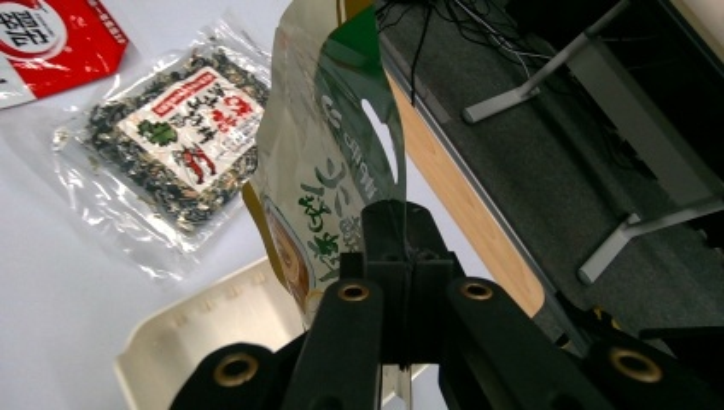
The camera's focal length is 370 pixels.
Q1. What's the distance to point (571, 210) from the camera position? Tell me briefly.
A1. 1559 mm, roughly.

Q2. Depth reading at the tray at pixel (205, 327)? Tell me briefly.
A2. Roughly 322 mm.

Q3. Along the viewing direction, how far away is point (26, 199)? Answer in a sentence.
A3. Point (26, 199) sits about 313 mm away.

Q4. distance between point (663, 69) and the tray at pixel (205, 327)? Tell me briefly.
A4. About 1868 mm.

